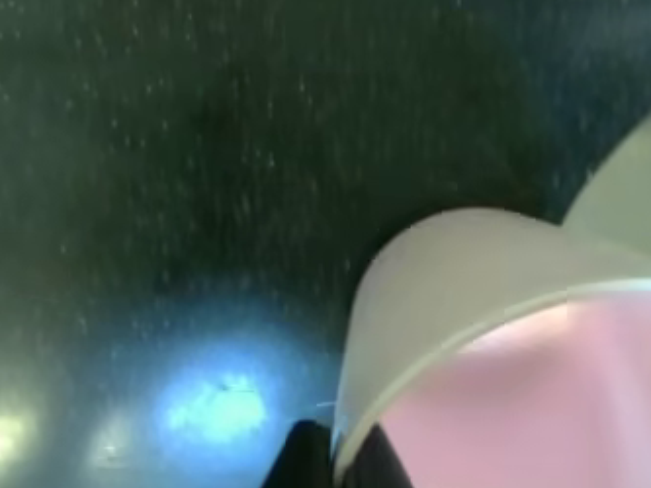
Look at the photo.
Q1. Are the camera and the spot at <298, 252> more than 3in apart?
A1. Yes

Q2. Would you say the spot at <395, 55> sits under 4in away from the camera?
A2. No

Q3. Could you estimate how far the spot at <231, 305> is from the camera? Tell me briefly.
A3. Maybe 6.1in.

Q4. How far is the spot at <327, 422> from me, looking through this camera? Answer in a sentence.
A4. The spot at <327, 422> sits about 6.6in away.

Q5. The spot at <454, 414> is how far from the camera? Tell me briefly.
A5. Around 6.2in.

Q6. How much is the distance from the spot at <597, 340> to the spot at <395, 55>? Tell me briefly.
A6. Looks like 3.4in.

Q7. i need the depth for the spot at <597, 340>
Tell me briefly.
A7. Depth: 6.1in.

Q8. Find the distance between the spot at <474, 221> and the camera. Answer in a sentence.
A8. Its depth is about 6.2in.

